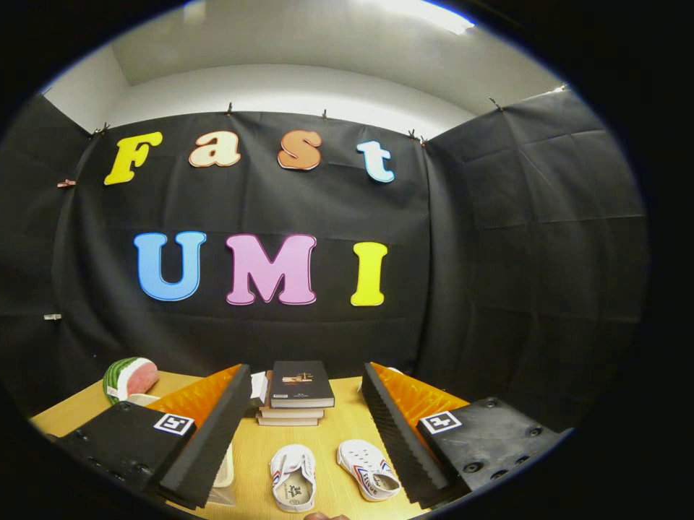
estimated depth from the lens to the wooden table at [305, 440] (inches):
15.8
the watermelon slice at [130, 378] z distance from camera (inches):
15.1
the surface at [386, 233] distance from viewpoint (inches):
43.5
